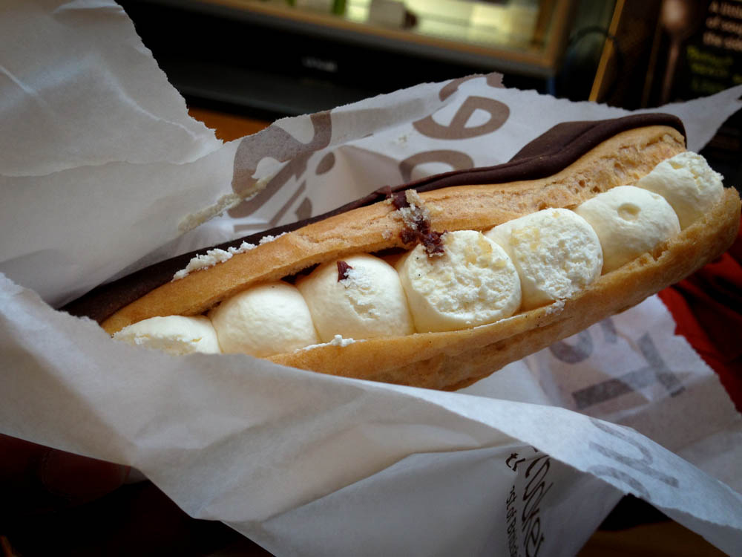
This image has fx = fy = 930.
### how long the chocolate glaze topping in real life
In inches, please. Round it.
6 in

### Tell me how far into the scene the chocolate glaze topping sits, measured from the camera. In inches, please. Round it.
8 in

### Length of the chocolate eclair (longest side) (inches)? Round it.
6 in

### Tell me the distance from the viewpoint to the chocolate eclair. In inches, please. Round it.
8 in

